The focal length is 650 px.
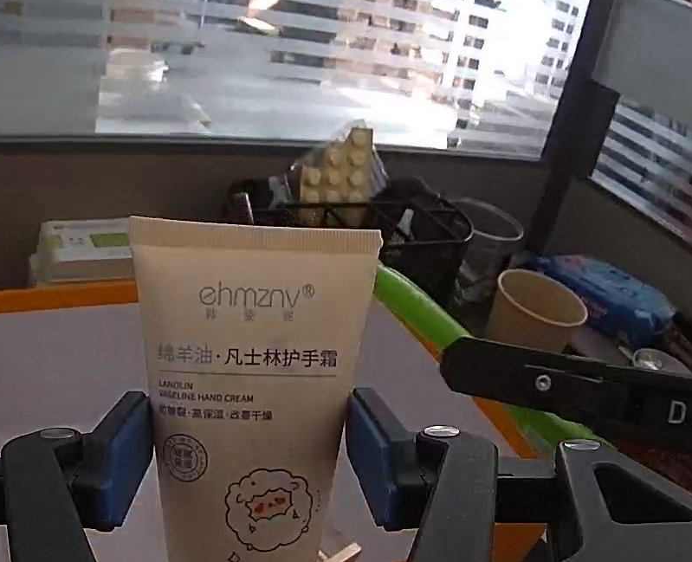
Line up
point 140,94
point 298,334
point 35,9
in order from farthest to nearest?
point 140,94, point 35,9, point 298,334

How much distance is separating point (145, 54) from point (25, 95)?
87 millimetres

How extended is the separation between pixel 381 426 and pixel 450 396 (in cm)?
25.4

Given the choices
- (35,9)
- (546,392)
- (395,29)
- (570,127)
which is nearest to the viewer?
(546,392)

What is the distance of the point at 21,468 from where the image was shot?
8.5 cm

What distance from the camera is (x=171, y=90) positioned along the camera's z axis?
0.43m

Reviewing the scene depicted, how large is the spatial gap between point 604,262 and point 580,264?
3.6 cm

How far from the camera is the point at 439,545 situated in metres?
0.07

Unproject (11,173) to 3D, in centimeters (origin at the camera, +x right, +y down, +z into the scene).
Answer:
(-22.4, -7.2, 38.9)

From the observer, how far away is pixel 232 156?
0.48 m

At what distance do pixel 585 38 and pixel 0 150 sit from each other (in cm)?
58.0

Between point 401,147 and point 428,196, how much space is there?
53 mm

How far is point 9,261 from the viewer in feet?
1.38

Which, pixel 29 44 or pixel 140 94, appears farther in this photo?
pixel 140 94

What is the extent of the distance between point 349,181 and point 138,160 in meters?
0.18

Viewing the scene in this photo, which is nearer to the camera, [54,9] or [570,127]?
[54,9]

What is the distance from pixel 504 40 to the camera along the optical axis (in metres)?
0.58

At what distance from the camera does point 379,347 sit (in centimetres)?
41.5

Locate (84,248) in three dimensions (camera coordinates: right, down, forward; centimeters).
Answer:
(-17.6, -2.1, 41.2)

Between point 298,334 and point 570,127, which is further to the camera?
point 570,127

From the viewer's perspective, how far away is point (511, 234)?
0.62 metres

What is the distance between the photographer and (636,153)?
639mm

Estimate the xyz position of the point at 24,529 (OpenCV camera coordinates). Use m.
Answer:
(-0.039, 0.032, 0.069)
